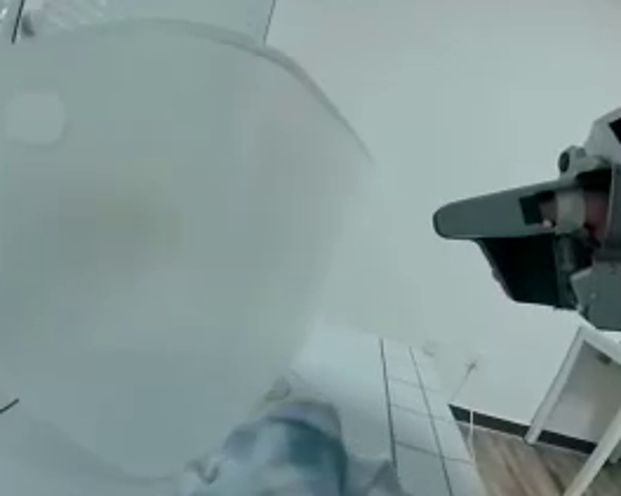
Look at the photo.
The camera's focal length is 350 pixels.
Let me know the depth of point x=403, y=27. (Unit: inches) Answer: 62.3
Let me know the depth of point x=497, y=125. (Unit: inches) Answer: 63.8
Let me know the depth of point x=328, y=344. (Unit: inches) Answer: 19.3
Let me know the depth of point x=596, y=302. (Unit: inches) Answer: 8.8
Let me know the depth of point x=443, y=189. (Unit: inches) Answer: 65.8
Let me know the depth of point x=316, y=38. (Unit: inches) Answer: 62.3
